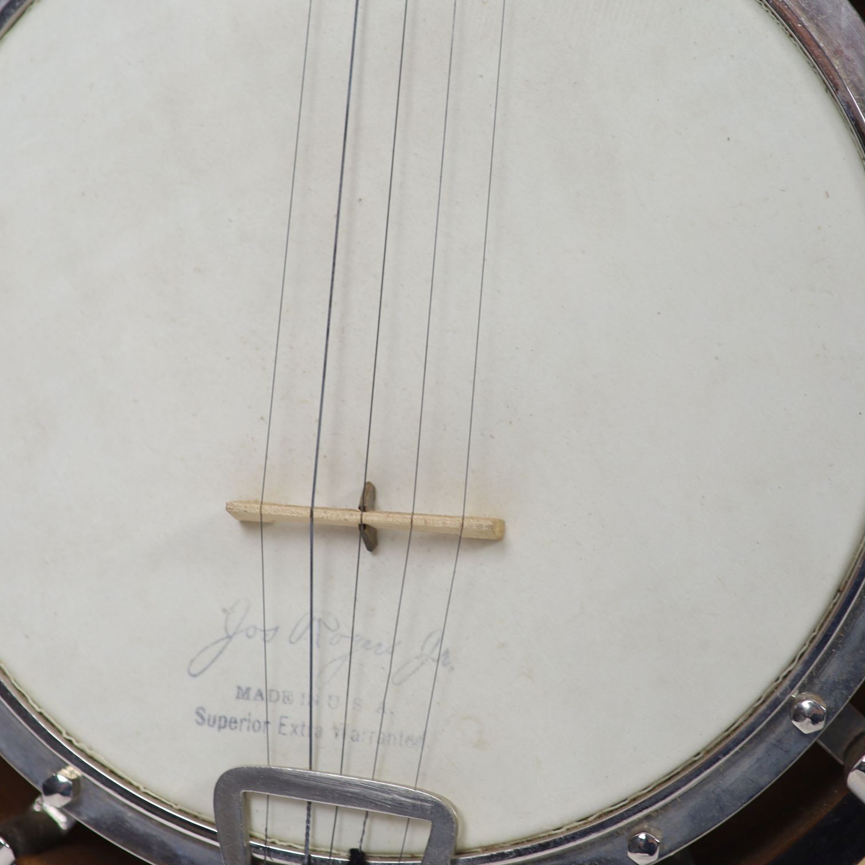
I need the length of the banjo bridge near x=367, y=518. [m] approximately 0.06 m
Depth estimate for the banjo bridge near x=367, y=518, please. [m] approximately 0.31 m
